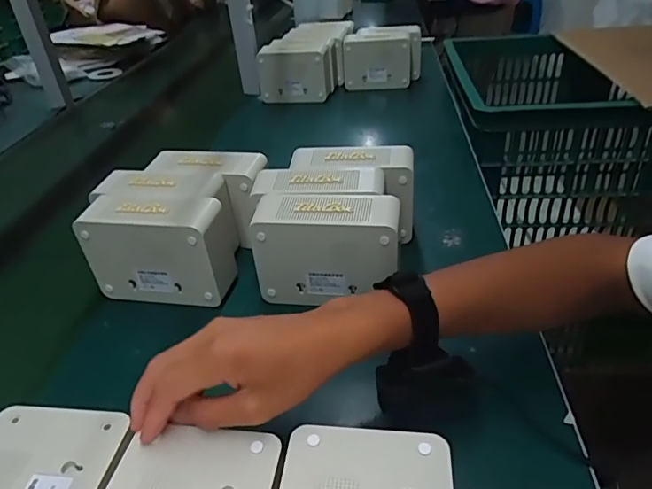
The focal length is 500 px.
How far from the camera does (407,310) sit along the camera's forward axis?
1.152 ft

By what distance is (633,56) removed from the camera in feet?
2.652

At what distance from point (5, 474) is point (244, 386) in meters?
0.164

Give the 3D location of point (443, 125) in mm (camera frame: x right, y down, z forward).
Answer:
(228, -232, 966)

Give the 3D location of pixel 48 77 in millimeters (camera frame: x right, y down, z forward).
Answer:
(-593, -357, 1060)

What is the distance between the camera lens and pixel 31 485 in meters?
0.310

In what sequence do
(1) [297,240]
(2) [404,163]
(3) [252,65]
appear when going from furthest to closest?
(3) [252,65] > (2) [404,163] > (1) [297,240]

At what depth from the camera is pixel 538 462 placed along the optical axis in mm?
356

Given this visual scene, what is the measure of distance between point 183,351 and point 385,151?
31.8 cm

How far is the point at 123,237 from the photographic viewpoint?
47.8 cm

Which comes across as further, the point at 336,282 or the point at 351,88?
the point at 351,88

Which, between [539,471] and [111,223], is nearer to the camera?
[539,471]

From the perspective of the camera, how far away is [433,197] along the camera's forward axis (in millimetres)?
657

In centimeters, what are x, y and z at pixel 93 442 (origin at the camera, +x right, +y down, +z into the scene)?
(-15.6, 13.3, 33.4)

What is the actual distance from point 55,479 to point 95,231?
23.8 centimetres

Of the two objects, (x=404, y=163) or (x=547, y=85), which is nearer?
(x=404, y=163)

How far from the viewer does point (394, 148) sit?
53.9 centimetres

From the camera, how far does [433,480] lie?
29.7 centimetres

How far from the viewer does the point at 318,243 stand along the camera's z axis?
18.06 inches

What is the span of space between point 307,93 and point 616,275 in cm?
73.6

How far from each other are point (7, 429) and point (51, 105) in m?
0.914

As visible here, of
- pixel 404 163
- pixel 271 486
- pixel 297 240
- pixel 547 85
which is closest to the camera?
pixel 271 486

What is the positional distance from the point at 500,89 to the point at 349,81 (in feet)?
1.237
